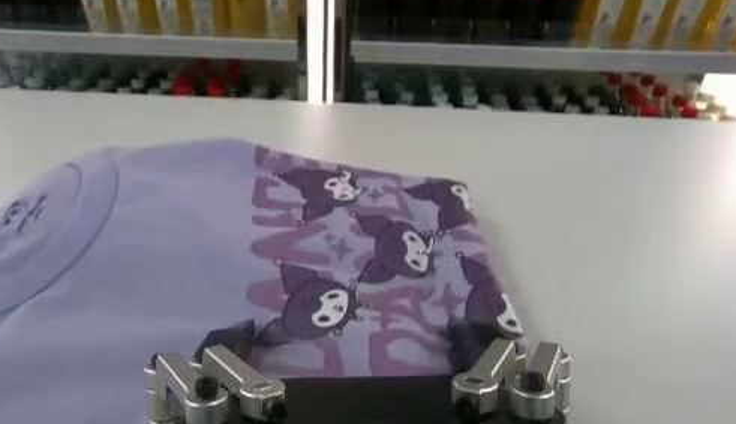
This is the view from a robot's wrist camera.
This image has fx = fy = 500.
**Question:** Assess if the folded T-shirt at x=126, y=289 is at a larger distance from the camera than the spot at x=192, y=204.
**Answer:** no

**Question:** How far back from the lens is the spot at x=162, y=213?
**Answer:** It's about 10.7 inches away.

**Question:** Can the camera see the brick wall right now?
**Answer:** no

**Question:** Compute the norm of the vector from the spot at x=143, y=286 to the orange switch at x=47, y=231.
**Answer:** I'd need a view that shows the orange switch, and this one doesn't.

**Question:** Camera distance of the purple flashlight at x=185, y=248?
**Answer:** I don't see a purple flashlight.

